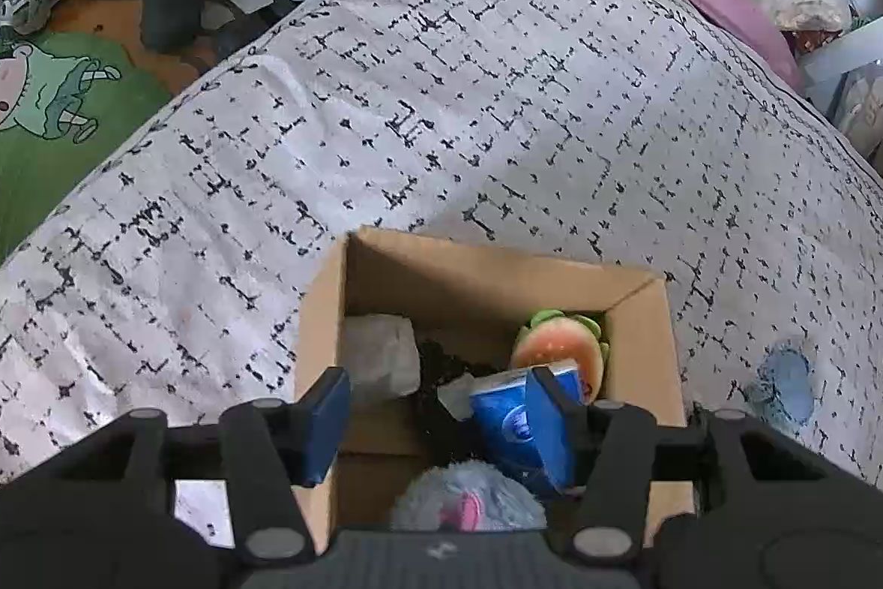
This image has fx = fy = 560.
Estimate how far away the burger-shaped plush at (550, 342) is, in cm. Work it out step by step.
Real size ≈ 4.9 cm
Endpoints: (521, 328), (604, 368)
Size in pixels = sqrt((604 - 521)^2 + (368 - 328)^2) = 92 px
Distance from the camera = focal length * real size / size in pixels = 560 * 4.9 / 92 = 29.8 cm
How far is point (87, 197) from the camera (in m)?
0.274
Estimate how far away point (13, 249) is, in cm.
66.7
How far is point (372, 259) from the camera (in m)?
0.239
